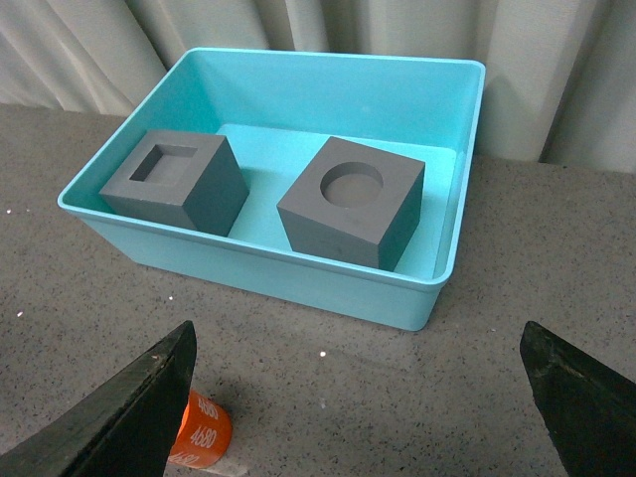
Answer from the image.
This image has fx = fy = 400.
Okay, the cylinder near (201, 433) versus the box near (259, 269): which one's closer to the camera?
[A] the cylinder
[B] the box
[A]
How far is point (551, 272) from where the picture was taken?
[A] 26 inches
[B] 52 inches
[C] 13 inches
[C]
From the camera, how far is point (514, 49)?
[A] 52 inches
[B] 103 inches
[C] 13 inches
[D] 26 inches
[C]
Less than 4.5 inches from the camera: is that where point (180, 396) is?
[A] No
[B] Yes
[B]
